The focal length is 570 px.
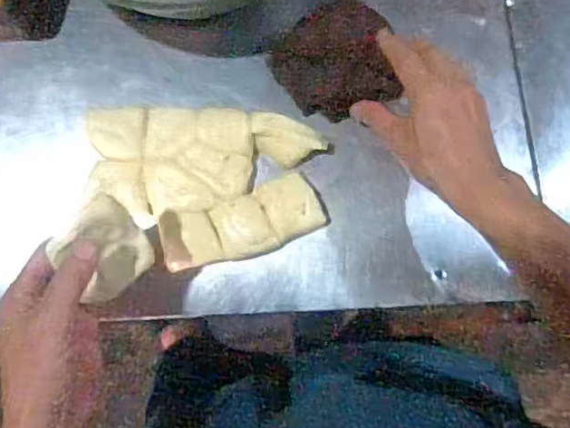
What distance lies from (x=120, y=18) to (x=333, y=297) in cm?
30.8

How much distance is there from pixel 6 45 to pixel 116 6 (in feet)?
0.364

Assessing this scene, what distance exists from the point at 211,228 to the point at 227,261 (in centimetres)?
3.2

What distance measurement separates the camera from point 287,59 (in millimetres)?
499

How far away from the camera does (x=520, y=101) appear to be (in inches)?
21.07

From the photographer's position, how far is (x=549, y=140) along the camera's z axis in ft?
1.746

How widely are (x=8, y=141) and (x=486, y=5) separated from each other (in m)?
0.471

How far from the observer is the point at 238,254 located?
0.492 meters

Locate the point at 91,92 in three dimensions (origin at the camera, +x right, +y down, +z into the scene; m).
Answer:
(-0.181, -0.114, 0.508)

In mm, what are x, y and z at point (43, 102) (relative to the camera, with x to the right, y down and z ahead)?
(-226, -104, 508)

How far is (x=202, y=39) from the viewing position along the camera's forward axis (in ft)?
1.655

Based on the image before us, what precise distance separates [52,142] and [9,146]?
40mm

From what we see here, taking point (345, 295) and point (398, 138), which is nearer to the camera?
point (398, 138)

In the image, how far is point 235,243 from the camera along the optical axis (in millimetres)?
489

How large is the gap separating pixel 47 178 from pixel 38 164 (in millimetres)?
16

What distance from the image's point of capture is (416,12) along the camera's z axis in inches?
21.20

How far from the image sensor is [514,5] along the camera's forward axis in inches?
21.45

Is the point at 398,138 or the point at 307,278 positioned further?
the point at 307,278

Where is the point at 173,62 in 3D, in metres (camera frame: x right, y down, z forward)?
(-0.105, -0.142, 0.511)

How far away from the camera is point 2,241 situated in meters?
0.511

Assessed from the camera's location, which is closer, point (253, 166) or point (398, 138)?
point (398, 138)
